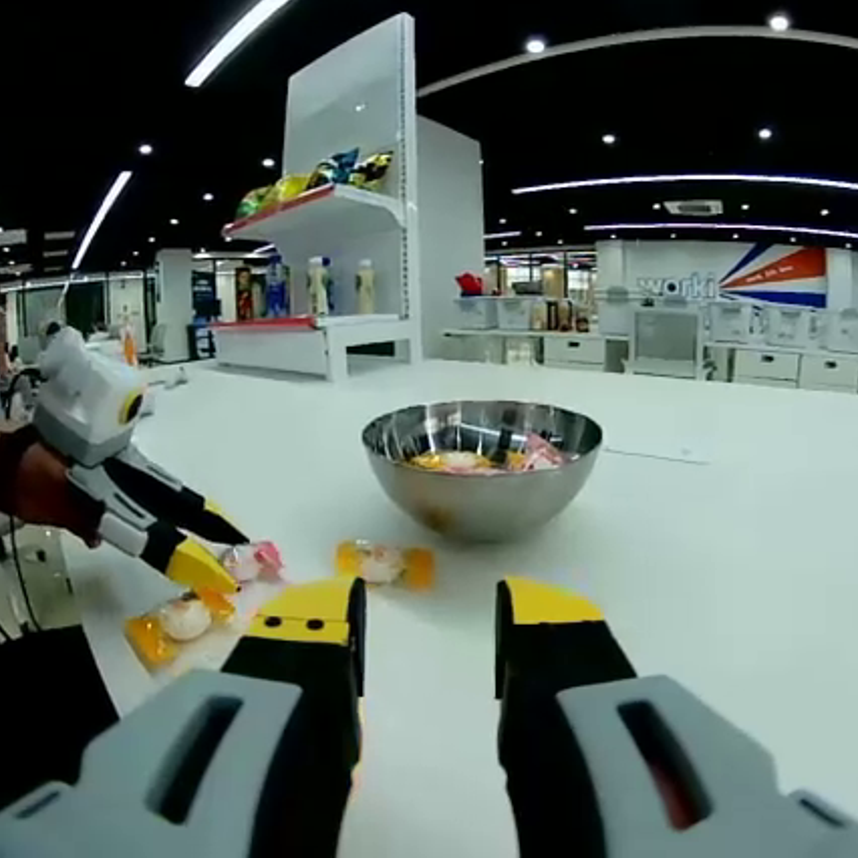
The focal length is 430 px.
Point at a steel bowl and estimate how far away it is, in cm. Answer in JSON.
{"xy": [502, 506], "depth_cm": 26.8}
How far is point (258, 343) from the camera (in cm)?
130.3
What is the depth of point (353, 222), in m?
1.331
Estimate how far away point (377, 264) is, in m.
1.357
